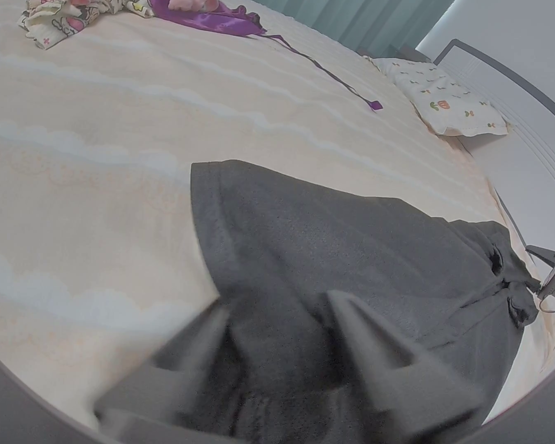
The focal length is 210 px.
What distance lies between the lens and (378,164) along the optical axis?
0.767 feet

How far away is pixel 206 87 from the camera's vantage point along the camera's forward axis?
0.164 metres

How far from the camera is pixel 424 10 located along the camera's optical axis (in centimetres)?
80.7

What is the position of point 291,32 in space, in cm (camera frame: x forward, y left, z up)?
(48.8, -3.9, 56.7)

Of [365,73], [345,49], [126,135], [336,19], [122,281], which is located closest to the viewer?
[122,281]

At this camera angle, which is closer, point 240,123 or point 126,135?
point 126,135

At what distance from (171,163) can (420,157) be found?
1.360 feet

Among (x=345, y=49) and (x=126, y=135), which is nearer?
(x=126, y=135)

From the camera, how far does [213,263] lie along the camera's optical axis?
0.331 feet

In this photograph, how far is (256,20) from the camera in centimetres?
31.5

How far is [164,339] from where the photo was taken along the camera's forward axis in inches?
3.00

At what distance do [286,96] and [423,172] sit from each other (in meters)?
0.254

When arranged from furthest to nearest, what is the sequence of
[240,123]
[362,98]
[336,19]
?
[336,19], [362,98], [240,123]

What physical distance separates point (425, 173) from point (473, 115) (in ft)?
2.037

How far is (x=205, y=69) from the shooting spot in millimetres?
179

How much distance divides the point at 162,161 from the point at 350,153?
0.601ft

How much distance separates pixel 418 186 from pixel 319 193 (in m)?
0.206

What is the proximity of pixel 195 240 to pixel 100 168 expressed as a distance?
65 millimetres

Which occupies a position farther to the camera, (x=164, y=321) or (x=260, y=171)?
(x=260, y=171)

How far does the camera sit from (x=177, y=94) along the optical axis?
14.4 centimetres

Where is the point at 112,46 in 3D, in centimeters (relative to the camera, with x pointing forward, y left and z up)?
(13.9, 17.4, 17.1)

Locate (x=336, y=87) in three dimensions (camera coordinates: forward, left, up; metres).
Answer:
(0.330, -0.108, 0.243)

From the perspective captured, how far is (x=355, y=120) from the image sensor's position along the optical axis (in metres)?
0.277
